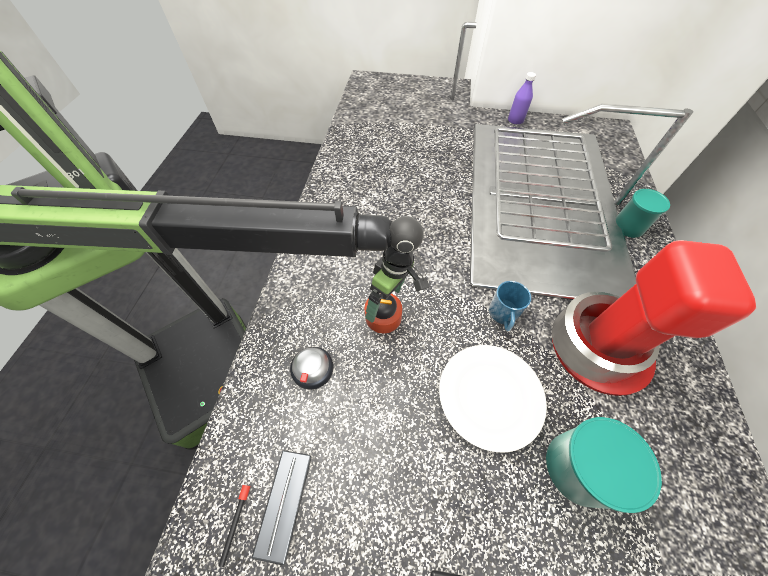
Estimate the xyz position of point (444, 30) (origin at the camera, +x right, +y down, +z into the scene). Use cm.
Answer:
(36.9, -157.1, 207.8)

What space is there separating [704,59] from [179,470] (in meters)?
2.762

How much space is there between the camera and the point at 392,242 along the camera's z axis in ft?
2.215

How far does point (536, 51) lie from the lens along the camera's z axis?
4.362 ft

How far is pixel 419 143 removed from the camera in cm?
140.3

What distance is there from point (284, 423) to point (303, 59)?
2.457 meters

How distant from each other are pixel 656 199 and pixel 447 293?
72.2 centimetres

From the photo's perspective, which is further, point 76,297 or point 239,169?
point 239,169

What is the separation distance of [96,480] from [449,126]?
2.259 m

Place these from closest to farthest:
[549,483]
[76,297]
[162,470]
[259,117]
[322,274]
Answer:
1. [549,483]
2. [322,274]
3. [76,297]
4. [162,470]
5. [259,117]

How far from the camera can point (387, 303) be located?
897 millimetres

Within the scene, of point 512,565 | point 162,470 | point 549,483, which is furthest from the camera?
point 162,470

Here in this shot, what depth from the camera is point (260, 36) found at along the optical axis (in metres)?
2.268

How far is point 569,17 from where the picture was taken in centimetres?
122.7

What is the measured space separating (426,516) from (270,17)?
2.757 metres

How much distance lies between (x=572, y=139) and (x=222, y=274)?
6.690 ft

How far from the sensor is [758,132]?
166.4cm

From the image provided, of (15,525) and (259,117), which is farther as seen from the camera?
(259,117)

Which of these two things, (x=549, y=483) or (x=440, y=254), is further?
(x=440, y=254)

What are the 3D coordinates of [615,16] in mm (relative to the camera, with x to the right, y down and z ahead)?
(819, -960, 1205)

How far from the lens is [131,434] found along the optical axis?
1.676 metres

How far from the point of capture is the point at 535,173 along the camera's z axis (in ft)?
3.837

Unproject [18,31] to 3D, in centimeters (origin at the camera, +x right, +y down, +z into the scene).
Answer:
(-298.1, -209.2, 277.8)
